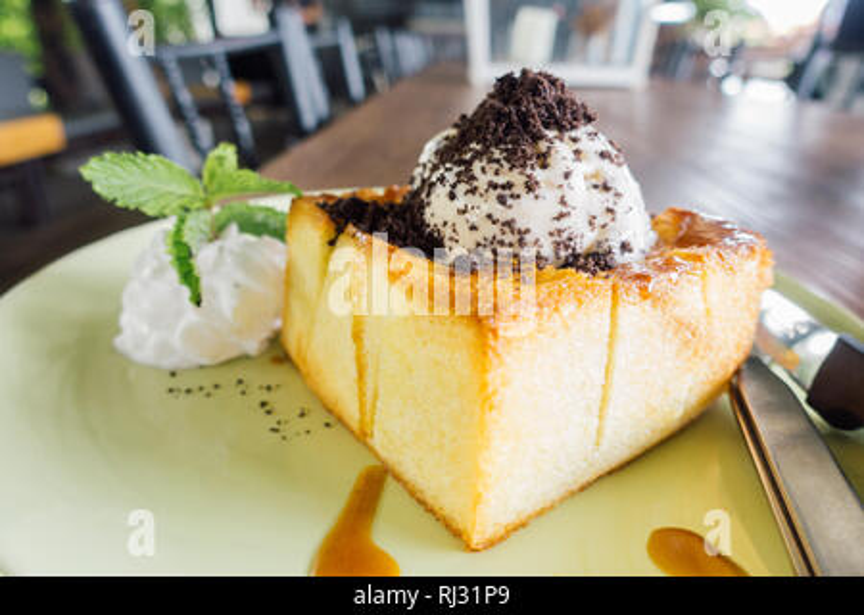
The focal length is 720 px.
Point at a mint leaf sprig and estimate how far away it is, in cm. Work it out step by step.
Pixel: (189, 200)
Opposite edges: (81, 175), (283, 223)
Size in pixels = sqrt((283 - 81)^2 + (223 - 175)^2) = 208 px
Real size ≈ 6.4 cm
Depth = focal length * real size / size in pixels = 720 * 6.4 / 208 = 22.2 cm
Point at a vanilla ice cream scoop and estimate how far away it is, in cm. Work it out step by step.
Pixel: (532, 181)
Opposite edges: (427, 147), (649, 221)
Size in pixels = sqrt((649 - 427)^2 + (221 - 147)^2) = 234 px
Real size ≈ 6.1 cm
Depth = focal length * real size / size in pixels = 720 * 6.1 / 234 = 18.8 cm
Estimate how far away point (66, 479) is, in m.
0.17
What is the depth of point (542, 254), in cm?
18.5
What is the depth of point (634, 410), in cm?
18.4
